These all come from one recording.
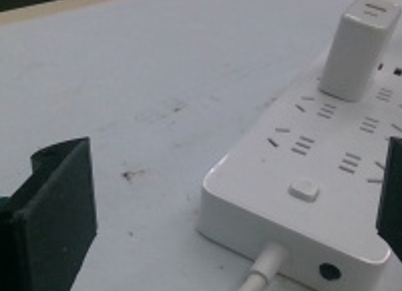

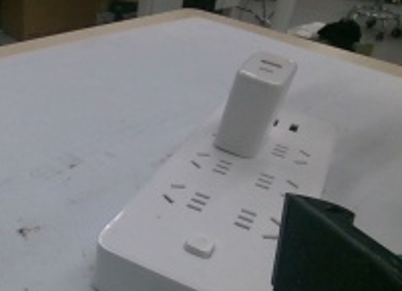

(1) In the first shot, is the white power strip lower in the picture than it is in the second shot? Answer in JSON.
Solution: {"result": "no"}
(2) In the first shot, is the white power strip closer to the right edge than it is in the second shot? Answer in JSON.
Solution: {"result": "yes"}
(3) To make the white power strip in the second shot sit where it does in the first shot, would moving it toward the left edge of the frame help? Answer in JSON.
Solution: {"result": "no"}
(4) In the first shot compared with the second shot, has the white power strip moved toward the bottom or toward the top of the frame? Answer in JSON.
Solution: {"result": "toward the top"}
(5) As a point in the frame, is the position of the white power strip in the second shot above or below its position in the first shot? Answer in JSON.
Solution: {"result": "below"}
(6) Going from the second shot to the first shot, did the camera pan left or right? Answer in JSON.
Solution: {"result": "left"}
